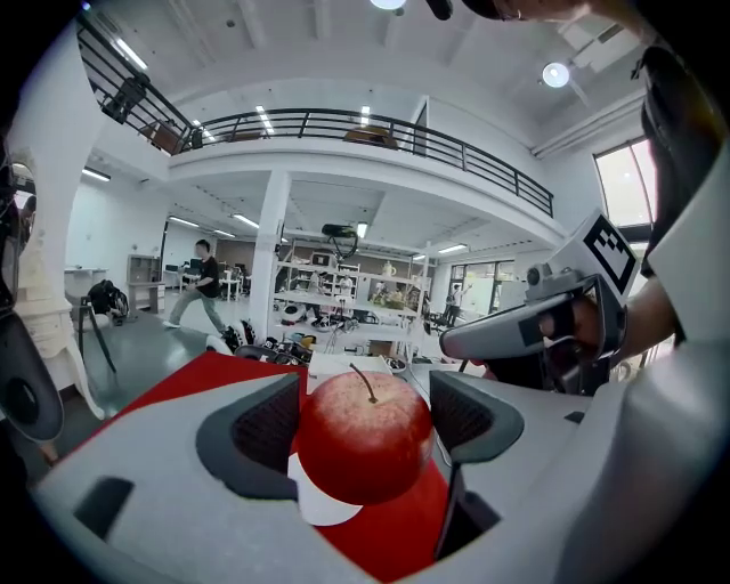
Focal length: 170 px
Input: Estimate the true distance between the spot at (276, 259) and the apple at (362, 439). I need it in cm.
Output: 239.4 cm
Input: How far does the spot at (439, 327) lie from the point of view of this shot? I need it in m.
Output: 5.160 m
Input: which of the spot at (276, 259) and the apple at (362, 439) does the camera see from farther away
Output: the spot at (276, 259)
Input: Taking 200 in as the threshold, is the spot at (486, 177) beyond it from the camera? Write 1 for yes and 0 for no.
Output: 0
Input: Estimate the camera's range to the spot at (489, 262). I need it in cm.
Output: 508.5 cm
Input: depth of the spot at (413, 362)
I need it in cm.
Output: 243.2 cm
